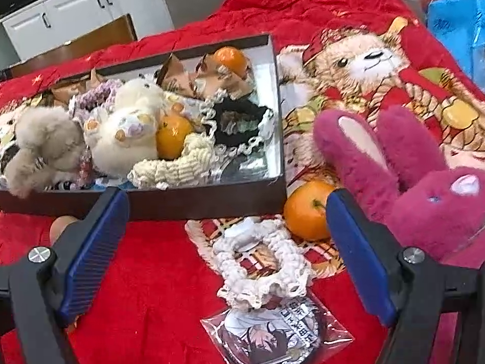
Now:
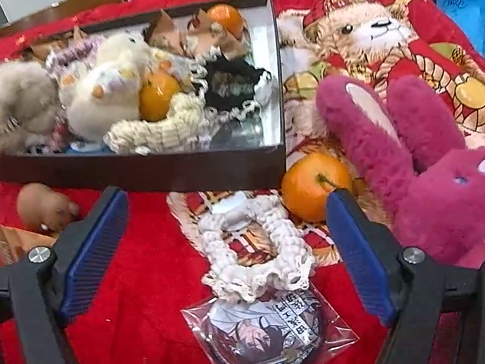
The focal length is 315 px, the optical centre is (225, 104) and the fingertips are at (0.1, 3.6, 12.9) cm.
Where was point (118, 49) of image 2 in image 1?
[135, 95]
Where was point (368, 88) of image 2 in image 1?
[361, 119]
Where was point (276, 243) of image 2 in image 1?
[280, 259]
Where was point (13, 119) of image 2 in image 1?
[40, 158]
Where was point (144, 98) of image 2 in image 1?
[160, 139]
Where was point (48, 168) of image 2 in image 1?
[75, 203]
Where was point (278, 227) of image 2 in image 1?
[281, 246]
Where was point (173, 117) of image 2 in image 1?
[187, 156]
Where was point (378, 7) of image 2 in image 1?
[371, 39]
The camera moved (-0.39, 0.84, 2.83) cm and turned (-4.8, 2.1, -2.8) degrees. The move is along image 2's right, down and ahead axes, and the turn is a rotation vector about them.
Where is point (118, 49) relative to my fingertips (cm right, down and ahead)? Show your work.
Match in image 1: (135, 95)
Lens distortion: too large to triangulate
Depth ≈ 23.0 cm
Right of the camera ≈ -8.2 cm
Down from the camera ≈ -4.2 cm
Offset = (right, down, depth) - fingertips = (-8.2, -4.2, 23.0) - (0.1, 3.6, 12.9) = (-8.3, -7.8, 10.1) cm
Would the fingertips close on that exact spot? no
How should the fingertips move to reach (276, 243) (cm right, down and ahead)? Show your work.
Match in image 1: (280, 259)
Lens distortion: large, but it mostly cancels out here
Without the rotation = (280, 259) rotated by (4.8, -2.1, 2.8) degrees = (260, 229)
Shift in x = 260 - 276 = -16 px
Pixels from centre = 260 - 225 = 35 px
Depth = (focal length * move right - pixels from centre * move ahead) / shift = (315 * (-0.39) - 35 * 2.83) / (-16) = (-122.85 - 99.05) / (-16) = -221.9 / (-16) = 13.9 cm
Right of the camera ≈ 2.4 cm
Down from the camera ≈ 6.7 cm
Offset = (right, down, depth) - fingertips = (2.4, 6.7, 13.9) - (0.1, 3.6, 12.9) = (2.3, 3.1, 1.0) cm
Would the fingertips close on that exact spot? no
